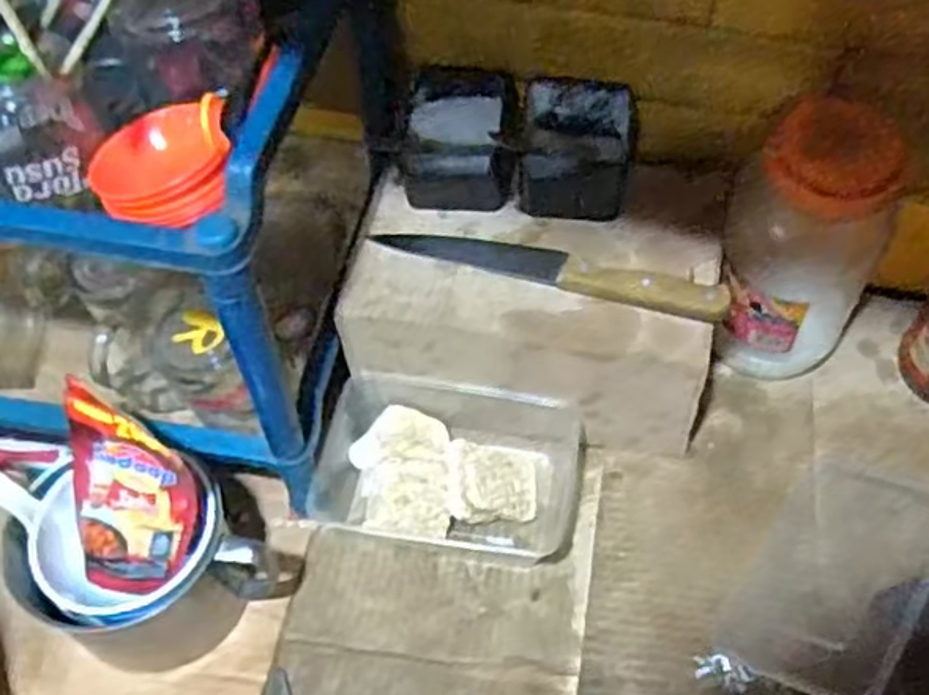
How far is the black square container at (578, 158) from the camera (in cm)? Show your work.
Edge pixels: (578, 78), (578, 220)
True size ≈ 10.4 cm
Size in pixels = 220 − 78 = 142 px
Focal length ≈ 930 px
Depth = focal length × true size ÷ size in pixels = 930 × 10.4 ÷ 142 = 68.1 cm
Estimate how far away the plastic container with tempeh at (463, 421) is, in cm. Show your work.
Edge pixels: (322, 446), (581, 488)
True size ≈ 19.1 cm
Size in pixels = √((581 − 322)² + (488 − 446)²) = 262 px
Depth = focal length × true size ÷ size in pixels = 930 × 19.1 ÷ 262 = 67.8 cm
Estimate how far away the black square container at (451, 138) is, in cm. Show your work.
Edge pixels: (458, 66), (458, 211)
True size ≈ 10.6 cm
Size in pixels = 211 − 66 = 145 px
Depth = focal length × true size ÷ size in pixels = 930 × 10.6 ÷ 145 = 68.0 cm
